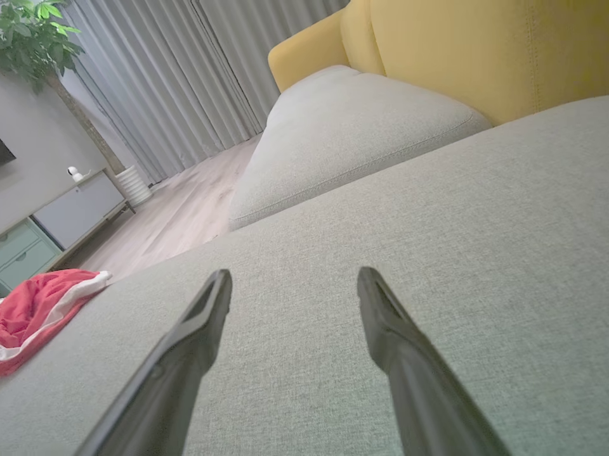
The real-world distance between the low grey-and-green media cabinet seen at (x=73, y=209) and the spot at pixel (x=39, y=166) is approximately 68.8cm.
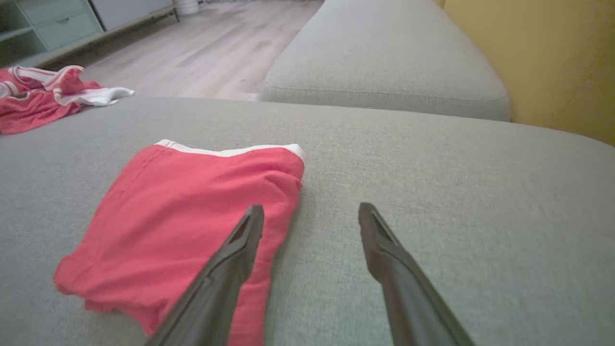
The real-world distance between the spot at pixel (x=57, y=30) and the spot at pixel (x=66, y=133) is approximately 199.7cm.
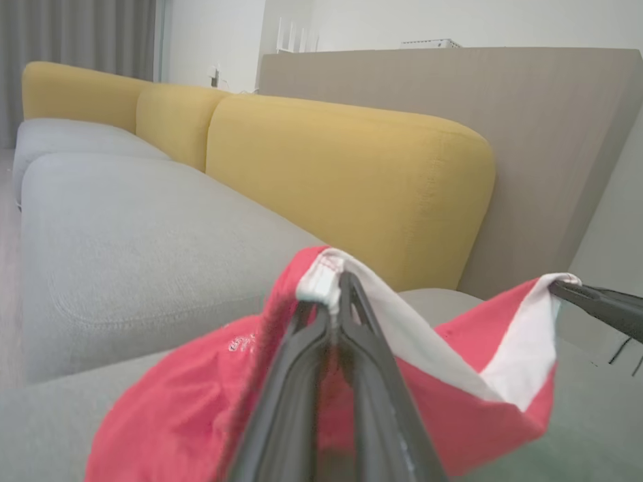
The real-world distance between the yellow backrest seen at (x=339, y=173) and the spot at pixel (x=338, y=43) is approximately 116.5cm.
